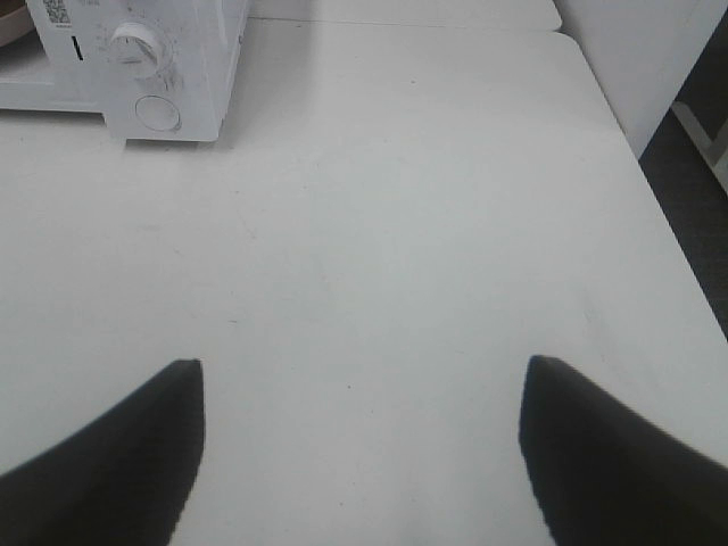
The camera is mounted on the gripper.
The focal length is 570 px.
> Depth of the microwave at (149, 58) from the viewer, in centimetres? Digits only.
42.4
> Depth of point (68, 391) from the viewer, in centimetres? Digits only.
37.2
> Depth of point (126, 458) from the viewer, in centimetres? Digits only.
8.3
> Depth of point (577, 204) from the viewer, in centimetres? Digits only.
51.3
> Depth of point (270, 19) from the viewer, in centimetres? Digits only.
67.6
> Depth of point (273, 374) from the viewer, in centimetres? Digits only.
38.7
